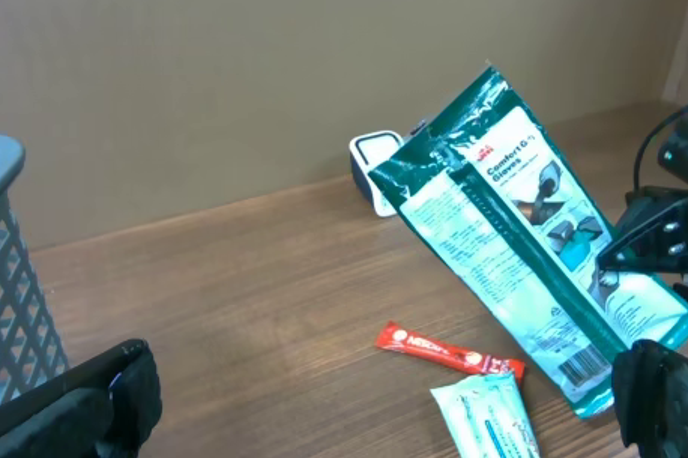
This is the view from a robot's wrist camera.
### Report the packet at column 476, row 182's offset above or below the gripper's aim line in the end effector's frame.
7.7 cm down

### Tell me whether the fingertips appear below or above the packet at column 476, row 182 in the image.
below

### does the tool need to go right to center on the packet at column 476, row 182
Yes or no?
yes

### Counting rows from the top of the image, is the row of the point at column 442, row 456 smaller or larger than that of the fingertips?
larger

